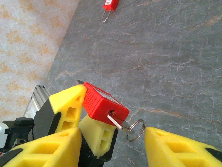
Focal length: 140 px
Would the key located at (118, 123) remain out ahead of the end effector after it moves 4 cm forward? Reply YES or NO.
Answer: NO
What's the distance between the gripper's fingertips and the padlock located at (104, 102)? I need it in cm. Round it.
Answer: 3 cm
